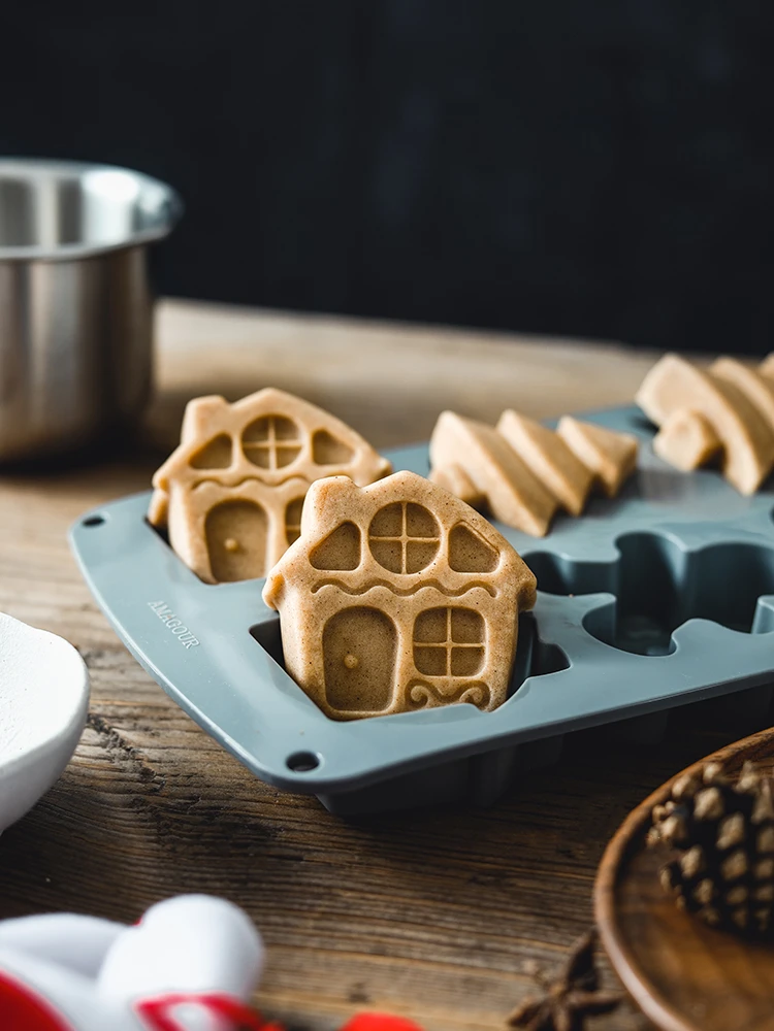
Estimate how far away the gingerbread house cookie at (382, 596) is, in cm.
47.2
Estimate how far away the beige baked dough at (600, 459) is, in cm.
58.4
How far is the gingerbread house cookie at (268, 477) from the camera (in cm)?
53.5
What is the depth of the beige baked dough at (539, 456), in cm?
57.1
